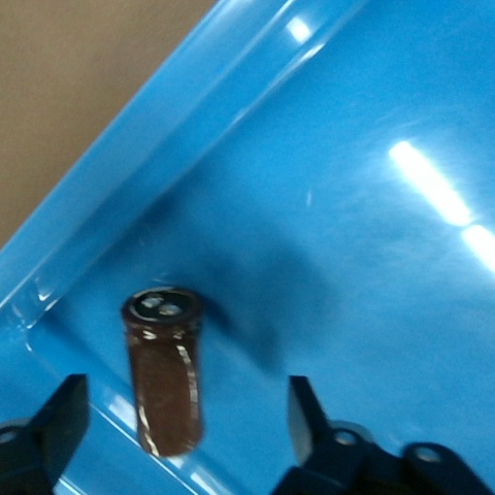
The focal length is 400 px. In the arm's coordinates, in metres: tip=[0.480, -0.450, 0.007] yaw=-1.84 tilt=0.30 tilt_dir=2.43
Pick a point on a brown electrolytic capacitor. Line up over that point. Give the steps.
Brown electrolytic capacitor: pixel (164, 381)
Going straight down, the gripper lands at: (187, 403)
Offset right in the picture ≈ -0.005 m
Offset up in the picture ≈ 0.021 m
Picture right, in the arm's axes = (cos(yaw), sin(yaw)) = (cos(-1.84), sin(-1.84)) = (-0.266, -0.964)
Picture up, in the arm's axes = (-sin(yaw), cos(yaw)) = (0.964, -0.266)
Move = offset right × picture right + offset up × picture up = -0.005 × (-0.266, -0.964) + 0.021 × (0.964, -0.266) = (0.022, -0.001) m
Goal = tip + move = (0.480, -0.450) + (0.022, -0.001) = (0.502, -0.451) m
Distance to move = √(0.022² + (-0.001)²) = 0.022 m
Lined up to begin with (within 0.02 m)? 0.022 ≥ 0.02, so no
